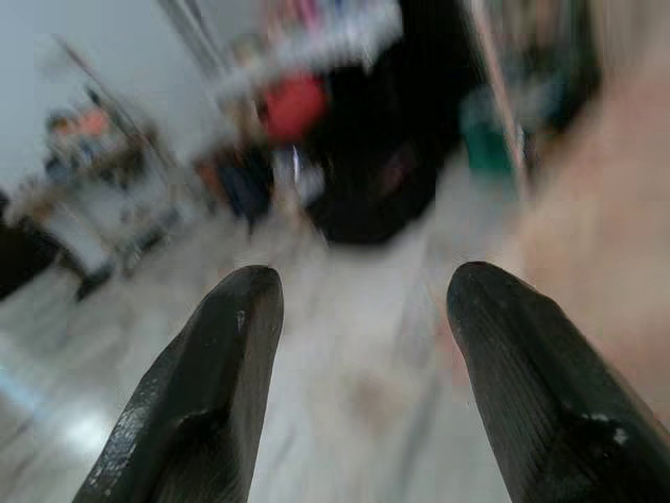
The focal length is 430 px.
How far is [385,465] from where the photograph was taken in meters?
0.925

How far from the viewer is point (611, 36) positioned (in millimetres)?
1032

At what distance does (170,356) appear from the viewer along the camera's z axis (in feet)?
0.212

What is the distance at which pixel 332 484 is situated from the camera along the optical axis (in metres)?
0.943

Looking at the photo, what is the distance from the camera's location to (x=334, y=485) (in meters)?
0.939
